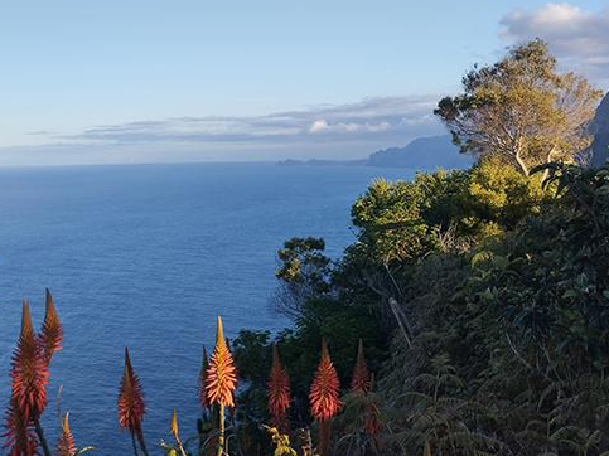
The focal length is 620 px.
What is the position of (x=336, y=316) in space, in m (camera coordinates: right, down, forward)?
(0.92, 2.59, 18.03)

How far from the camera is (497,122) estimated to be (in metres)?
27.2

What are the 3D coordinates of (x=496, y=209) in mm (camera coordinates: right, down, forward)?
(6531, -622, 20989)

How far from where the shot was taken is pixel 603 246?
6690mm

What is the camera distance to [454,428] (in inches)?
212

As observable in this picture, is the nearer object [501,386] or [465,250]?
[501,386]

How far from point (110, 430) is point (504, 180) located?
22537mm

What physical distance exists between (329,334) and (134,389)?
13412 mm

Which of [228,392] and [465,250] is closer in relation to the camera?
[228,392]

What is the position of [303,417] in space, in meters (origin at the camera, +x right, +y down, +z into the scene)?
(-0.03, 5.30, 17.27)

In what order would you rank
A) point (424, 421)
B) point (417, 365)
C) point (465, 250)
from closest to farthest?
point (424, 421)
point (417, 365)
point (465, 250)

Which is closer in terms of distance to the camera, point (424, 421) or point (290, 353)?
point (424, 421)

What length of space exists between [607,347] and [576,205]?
1.70 meters

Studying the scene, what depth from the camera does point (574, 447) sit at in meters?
5.21

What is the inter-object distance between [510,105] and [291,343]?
15.5 meters

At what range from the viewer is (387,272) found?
19.7 meters

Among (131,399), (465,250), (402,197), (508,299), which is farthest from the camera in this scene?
(402,197)

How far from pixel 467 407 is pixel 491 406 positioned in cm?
137

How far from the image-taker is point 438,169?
25944 mm

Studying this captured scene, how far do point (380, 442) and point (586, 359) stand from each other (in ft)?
10.3

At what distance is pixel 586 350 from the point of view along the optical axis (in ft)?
20.9

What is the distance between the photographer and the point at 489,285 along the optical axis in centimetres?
843

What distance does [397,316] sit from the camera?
13.5 meters
